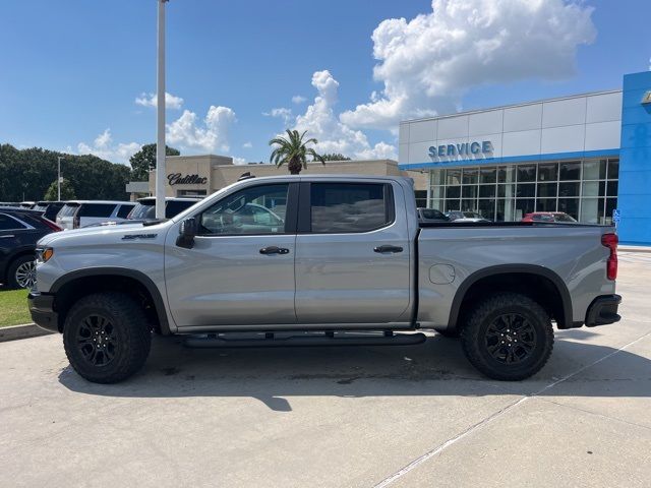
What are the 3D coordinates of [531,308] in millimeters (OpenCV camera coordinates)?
(1931, 605, 4973)

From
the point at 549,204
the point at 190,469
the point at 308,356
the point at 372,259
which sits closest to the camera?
the point at 190,469

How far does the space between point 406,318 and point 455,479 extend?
6.42ft

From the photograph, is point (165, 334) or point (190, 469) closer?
point (190, 469)

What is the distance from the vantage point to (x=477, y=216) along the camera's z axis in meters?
32.3

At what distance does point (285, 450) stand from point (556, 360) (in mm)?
3615

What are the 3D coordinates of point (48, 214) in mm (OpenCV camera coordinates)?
(-8621, -933, 16500)

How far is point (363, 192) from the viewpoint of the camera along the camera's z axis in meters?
5.12

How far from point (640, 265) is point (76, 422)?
59.3 feet

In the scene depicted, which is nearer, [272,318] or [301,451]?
[301,451]

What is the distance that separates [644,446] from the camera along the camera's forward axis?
3.71m

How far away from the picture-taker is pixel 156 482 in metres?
3.23

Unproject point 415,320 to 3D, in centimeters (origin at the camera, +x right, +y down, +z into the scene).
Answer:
(86, 73, 507)

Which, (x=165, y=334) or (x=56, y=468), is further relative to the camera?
(x=165, y=334)

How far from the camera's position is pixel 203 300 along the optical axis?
4.85 m

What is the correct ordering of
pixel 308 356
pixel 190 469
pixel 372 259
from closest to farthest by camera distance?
pixel 190 469 → pixel 372 259 → pixel 308 356

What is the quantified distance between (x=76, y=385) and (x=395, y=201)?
11.4ft

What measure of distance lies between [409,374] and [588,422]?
1707mm

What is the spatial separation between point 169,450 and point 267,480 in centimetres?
82

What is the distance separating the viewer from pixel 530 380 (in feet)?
16.9

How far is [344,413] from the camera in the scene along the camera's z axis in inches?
170

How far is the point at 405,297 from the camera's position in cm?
494

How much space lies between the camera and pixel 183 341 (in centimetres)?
496
